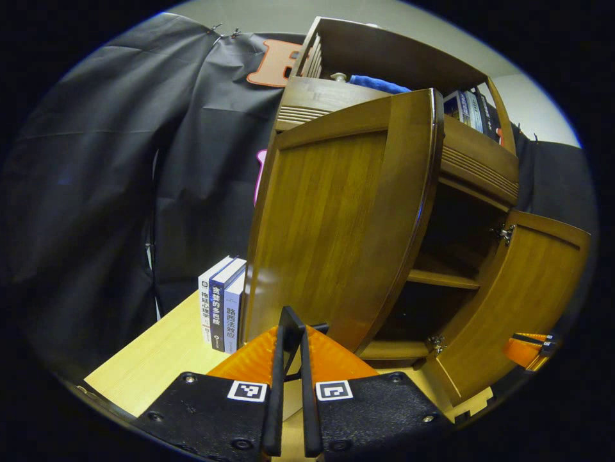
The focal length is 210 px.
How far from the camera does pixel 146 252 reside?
538mm

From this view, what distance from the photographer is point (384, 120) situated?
0.116m

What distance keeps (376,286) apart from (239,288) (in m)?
0.354

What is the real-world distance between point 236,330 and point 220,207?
46.3cm

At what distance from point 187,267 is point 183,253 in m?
0.068

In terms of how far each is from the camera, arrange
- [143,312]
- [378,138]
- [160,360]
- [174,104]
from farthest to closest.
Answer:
[143,312] → [174,104] → [160,360] → [378,138]

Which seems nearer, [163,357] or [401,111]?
[401,111]

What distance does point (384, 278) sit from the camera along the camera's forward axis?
0.392 feet

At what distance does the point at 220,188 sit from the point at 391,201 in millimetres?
645

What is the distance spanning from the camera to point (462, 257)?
45.2cm

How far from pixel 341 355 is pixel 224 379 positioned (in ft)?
0.214

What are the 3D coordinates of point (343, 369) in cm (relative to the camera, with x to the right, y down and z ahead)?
(2.0, 8.0, 8.1)

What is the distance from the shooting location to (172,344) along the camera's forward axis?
39.2cm

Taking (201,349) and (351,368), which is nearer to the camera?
(351,368)

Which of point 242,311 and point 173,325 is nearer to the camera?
point 242,311

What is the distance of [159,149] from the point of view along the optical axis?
45.3cm

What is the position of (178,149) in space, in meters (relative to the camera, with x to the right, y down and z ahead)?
(-0.404, -0.299, 0.509)

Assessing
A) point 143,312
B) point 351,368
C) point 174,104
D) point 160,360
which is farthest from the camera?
point 143,312

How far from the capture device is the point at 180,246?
24.28 inches

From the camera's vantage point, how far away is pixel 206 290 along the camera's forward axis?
0.388m

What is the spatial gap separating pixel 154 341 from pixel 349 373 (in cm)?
59.0

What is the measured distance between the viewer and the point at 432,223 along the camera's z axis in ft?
1.995

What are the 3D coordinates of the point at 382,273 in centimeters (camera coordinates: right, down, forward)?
(4.8, 3.0, 12.1)
